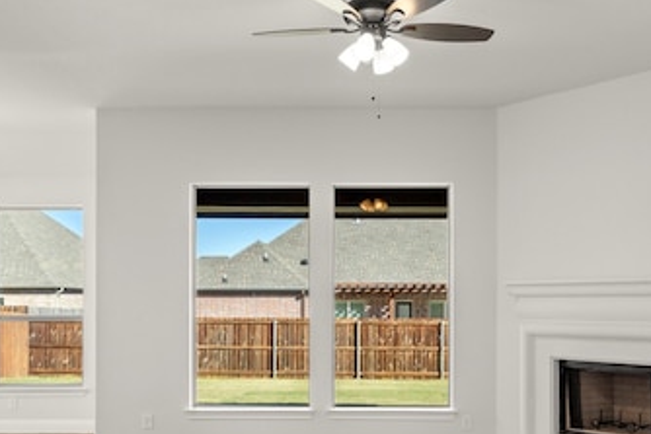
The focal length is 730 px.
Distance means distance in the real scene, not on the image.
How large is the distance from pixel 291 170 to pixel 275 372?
1698 mm

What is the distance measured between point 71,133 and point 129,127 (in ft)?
4.36

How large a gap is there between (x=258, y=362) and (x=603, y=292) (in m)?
2.84

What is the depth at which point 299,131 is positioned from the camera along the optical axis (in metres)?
6.02

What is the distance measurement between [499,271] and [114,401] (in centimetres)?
329

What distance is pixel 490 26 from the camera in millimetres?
4231

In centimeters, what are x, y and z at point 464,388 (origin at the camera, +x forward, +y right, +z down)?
(564, 111, 137)

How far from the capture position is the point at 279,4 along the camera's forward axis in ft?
13.0

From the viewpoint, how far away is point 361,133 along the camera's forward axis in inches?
236

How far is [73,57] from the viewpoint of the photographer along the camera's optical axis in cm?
490

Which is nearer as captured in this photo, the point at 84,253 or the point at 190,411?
the point at 190,411

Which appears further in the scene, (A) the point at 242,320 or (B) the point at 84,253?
(B) the point at 84,253

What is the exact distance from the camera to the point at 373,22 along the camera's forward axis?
11.2 feet

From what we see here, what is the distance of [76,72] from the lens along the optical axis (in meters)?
5.22

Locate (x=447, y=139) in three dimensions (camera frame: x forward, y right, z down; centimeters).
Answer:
(590, 99, -62)

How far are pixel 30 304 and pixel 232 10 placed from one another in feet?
15.3

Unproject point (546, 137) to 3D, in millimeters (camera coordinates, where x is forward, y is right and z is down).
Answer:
(5530, 1690, -605)

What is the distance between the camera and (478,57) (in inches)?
186

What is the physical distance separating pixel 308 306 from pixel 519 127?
2.21m

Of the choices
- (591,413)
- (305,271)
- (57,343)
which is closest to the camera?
(591,413)

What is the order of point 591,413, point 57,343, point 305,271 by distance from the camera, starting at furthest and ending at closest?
point 57,343 > point 305,271 > point 591,413

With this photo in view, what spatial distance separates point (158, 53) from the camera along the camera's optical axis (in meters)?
4.79
